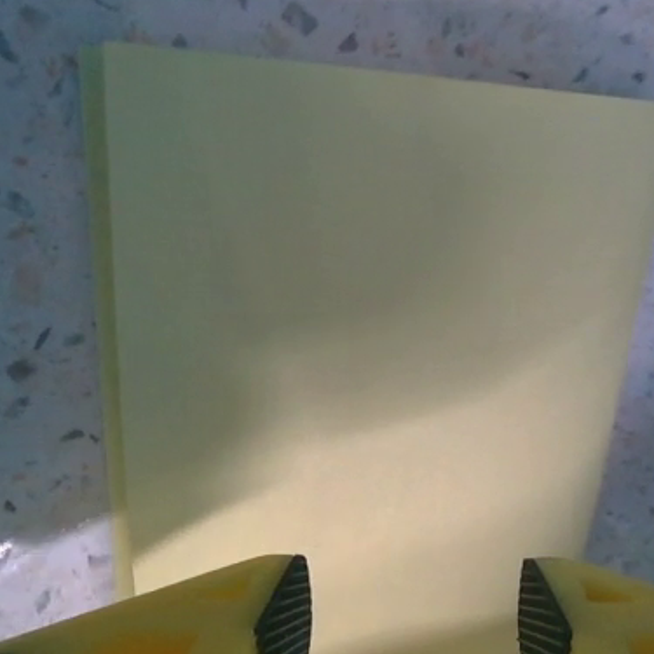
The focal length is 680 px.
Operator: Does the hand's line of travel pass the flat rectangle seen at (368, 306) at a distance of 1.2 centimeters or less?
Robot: No
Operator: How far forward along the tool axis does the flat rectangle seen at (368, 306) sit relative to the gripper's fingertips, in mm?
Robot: Approx. 33 millimeters.
